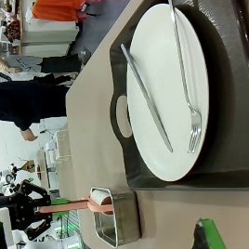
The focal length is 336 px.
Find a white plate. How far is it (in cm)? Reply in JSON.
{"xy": [153, 51], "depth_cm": 51.2}
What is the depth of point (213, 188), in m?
0.38
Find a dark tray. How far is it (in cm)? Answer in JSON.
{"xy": [236, 31], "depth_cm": 33.9}
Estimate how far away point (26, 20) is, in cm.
380.4
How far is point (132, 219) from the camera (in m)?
0.67
